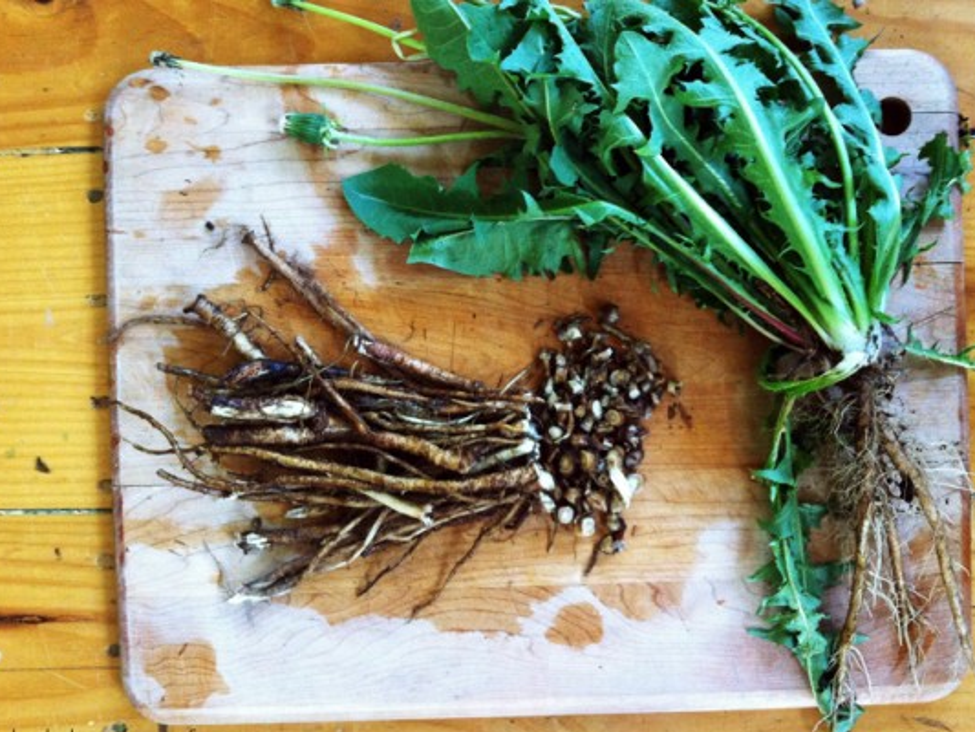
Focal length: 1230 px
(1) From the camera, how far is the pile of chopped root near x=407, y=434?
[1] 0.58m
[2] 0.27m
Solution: [1] 0.58m
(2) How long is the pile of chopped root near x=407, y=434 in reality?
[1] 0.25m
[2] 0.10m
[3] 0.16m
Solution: [1] 0.25m
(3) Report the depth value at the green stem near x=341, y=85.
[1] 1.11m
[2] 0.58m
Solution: [2] 0.58m
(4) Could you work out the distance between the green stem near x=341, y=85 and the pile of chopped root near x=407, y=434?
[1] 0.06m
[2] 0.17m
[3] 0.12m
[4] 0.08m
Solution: [2] 0.17m
